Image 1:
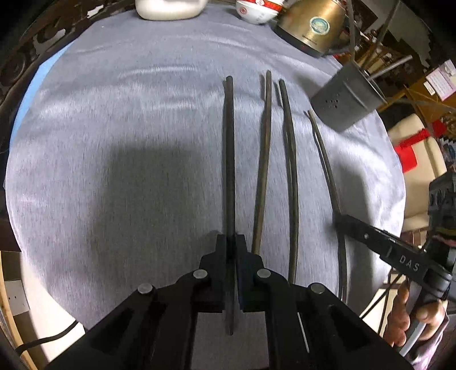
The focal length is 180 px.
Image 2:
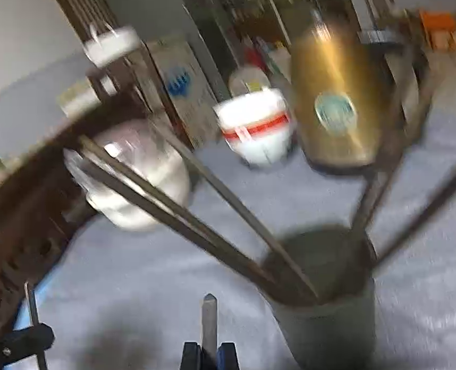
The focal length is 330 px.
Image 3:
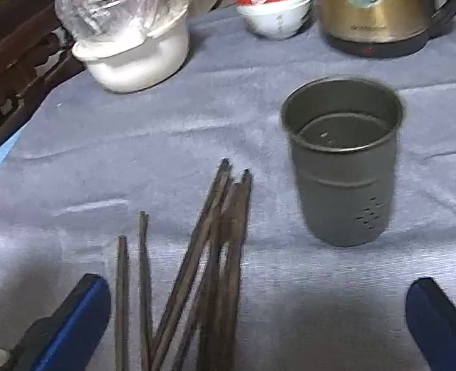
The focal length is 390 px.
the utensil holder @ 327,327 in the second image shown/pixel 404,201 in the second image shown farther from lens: pixel 404,201 in the second image shown
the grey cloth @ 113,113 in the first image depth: 0.126 m
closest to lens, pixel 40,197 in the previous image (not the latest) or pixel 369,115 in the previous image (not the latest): pixel 369,115 in the previous image (not the latest)
